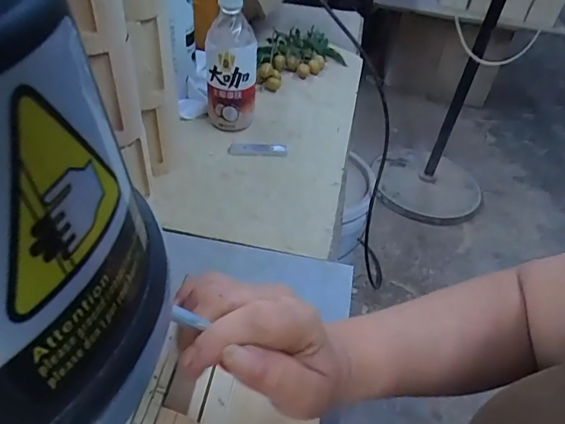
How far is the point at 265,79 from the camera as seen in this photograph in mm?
745

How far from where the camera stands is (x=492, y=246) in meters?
1.512

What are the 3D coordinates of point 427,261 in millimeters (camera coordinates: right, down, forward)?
(464, 157, 1446)

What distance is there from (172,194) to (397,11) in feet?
5.606

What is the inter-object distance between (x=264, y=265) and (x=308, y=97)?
34.9 cm

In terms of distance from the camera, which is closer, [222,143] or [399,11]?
[222,143]

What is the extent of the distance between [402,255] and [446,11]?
119.5 cm

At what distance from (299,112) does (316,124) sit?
0.036 meters

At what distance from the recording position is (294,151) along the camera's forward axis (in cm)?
62.9

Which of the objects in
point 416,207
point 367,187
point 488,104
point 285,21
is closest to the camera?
point 285,21

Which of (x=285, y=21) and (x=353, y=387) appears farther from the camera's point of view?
(x=285, y=21)

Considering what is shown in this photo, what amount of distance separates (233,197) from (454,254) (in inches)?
43.92

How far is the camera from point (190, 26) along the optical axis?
63.6 centimetres

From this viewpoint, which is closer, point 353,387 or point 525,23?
point 353,387

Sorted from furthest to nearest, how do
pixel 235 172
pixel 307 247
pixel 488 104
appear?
pixel 488 104 → pixel 235 172 → pixel 307 247

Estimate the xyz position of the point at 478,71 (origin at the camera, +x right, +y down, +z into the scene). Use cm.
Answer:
(71.4, -51.4, 164.6)

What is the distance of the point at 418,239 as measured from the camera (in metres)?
1.491

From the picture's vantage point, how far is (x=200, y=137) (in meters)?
0.633

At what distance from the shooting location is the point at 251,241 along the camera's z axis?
510mm

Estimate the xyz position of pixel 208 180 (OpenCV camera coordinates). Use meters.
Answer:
(-0.094, -0.040, 0.571)

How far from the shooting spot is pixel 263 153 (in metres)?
0.626

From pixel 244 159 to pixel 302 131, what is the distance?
0.111m

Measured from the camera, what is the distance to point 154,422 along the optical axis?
0.807 ft
